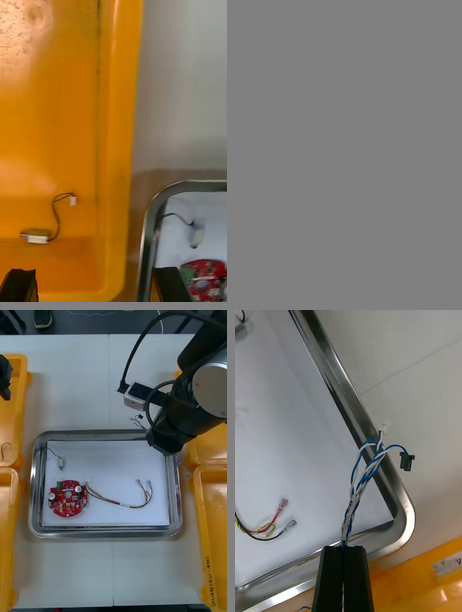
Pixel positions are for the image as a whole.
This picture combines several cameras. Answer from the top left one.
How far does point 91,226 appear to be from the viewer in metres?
0.270

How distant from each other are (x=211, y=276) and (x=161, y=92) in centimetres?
23.0

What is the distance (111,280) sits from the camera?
213 mm

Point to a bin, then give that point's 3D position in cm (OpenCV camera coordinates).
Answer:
(25,118), at (-7.7, -2.9, 22.0)

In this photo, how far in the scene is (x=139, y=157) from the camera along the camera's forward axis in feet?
0.814

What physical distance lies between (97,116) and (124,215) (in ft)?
0.294

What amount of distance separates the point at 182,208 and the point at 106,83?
161 mm

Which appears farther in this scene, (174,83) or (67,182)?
(67,182)

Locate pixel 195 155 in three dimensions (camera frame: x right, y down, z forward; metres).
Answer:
(0.079, 0.005, 0.252)

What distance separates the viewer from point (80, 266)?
0.796ft

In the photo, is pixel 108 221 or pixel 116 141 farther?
pixel 108 221

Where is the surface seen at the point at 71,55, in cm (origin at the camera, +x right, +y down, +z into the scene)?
(-3.4, -7.7, 20.5)

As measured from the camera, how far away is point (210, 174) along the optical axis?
10.26 inches

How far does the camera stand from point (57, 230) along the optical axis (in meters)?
0.268

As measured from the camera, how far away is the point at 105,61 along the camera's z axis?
18.3cm

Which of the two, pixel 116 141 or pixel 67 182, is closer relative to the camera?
pixel 116 141

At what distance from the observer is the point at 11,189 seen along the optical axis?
0.805 feet

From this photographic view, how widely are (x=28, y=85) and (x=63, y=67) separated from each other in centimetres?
3.3
